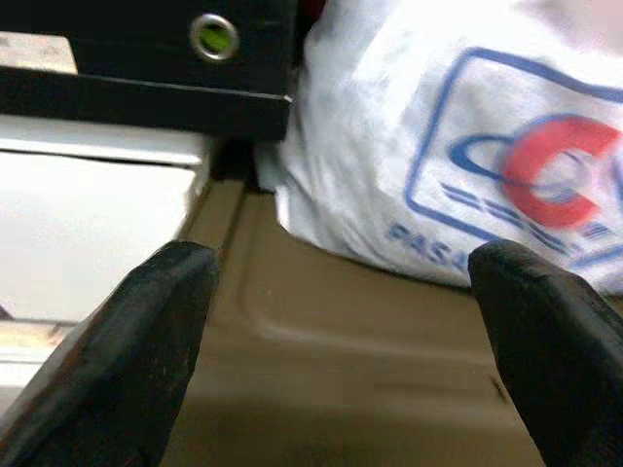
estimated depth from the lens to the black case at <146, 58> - 237mm.
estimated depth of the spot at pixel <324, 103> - 269mm.
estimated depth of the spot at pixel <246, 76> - 246mm.
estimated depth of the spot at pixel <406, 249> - 273mm.
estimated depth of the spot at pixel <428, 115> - 245mm.
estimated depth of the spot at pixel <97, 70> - 240mm.
